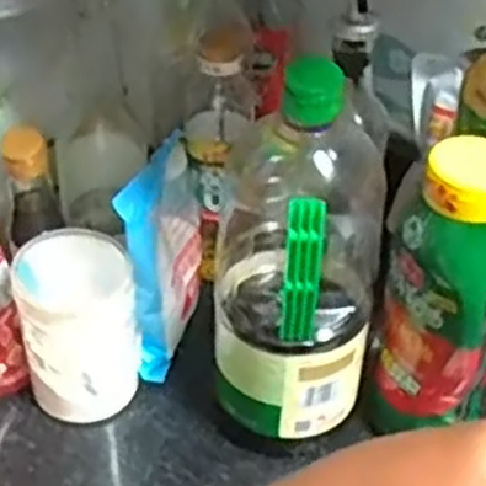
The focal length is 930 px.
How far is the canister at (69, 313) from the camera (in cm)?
69.1
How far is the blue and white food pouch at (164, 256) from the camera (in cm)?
73.3
